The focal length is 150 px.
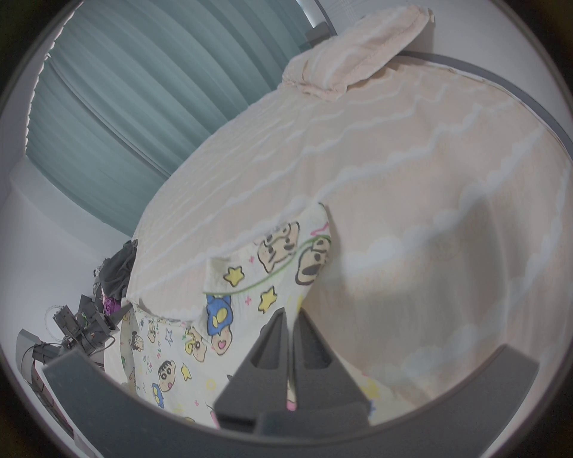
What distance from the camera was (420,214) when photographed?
0.094 m

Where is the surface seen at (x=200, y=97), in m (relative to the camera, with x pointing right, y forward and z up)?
(-0.637, 0.832, 0.981)

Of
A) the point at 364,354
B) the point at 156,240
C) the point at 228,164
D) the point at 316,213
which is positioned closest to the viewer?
the point at 364,354

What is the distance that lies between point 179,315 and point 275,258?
18.3 cm

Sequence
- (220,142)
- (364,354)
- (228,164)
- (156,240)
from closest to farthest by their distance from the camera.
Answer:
1. (364,354)
2. (228,164)
3. (156,240)
4. (220,142)

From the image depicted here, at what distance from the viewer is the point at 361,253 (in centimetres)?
10.4

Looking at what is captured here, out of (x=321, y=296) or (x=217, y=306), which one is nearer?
(x=321, y=296)

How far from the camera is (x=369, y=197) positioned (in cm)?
12.1

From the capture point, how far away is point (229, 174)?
30.3 centimetres

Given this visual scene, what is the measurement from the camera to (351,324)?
0.085m

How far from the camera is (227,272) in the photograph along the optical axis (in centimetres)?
14.2

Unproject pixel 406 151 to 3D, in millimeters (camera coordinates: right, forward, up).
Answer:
(122, 122, 79)

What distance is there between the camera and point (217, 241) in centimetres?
20.5

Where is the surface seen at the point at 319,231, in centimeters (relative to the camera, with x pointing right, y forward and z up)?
(2.4, 11.0, -0.2)

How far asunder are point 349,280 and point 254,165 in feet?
0.790

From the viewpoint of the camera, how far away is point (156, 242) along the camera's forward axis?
39.9 cm

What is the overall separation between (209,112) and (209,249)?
1285 millimetres

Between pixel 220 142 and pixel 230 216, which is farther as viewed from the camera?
pixel 220 142

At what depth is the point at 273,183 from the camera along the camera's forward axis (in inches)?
7.89

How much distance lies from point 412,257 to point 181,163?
5.442 feet

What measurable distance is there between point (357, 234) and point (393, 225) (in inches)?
1.10

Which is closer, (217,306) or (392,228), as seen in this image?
(392,228)

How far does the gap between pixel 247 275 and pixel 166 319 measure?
0.640 ft
